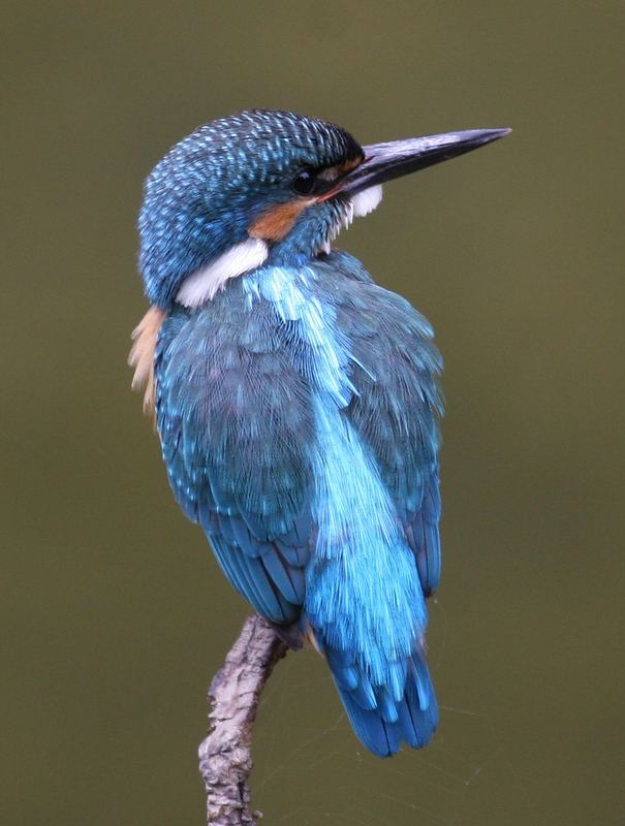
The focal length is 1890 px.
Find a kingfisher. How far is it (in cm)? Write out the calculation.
Location: (300, 393)
Edge pixels: (238, 115), (377, 755)
Size in pixels = sqrt((377 - 238)**2 + (755 - 115)**2) = 655 px
True size ~ 13.7 cm
Distance = focal length * true size / size in pixels = 1890 * 13.7 / 655 = 39.5 cm
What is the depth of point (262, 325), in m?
0.395
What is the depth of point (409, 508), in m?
0.392
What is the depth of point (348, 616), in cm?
37.6
